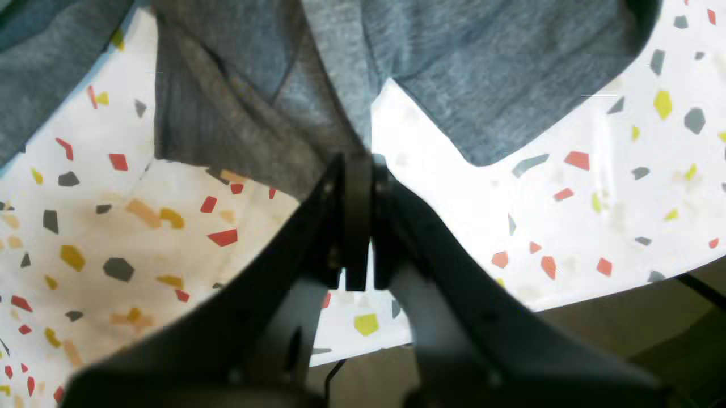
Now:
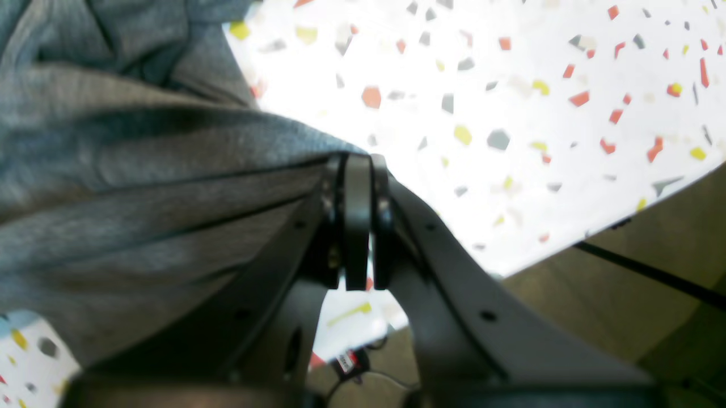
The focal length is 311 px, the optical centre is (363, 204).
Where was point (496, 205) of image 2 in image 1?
[679, 194]
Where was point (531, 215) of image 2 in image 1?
[713, 213]
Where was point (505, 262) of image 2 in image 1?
[669, 262]
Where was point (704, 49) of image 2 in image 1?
out of view
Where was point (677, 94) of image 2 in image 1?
out of view
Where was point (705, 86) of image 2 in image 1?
out of view
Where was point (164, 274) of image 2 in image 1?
hidden
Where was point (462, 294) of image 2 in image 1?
on the gripper
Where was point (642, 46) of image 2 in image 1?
out of view
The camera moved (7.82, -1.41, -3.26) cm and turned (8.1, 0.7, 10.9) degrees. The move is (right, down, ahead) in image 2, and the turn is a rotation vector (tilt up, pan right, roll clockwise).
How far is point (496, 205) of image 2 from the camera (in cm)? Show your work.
Same point in image 1: (679, 194)
Lens distortion: small
Corrected for the turn = (679, 194) rotated by (-8.1, -0.7, -10.9) degrees = (666, 179)
Parallax in x = 666 - 496 = 170 px
Pixels from centre = 666 - 363 = 303 px
Depth = (focal length × move right - pixels from centre × move ahead) / parallax = (311 × 7.82 - 303 × (-3.26)) / 170 = (2432.02 - (-987.78)) / 170 = 3419.8 / 170 = 20.1 cm
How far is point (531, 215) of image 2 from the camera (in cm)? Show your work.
Same point in image 1: (713, 213)
Lens distortion: too large to triangulate
Depth by eye ≈ 19.9 cm
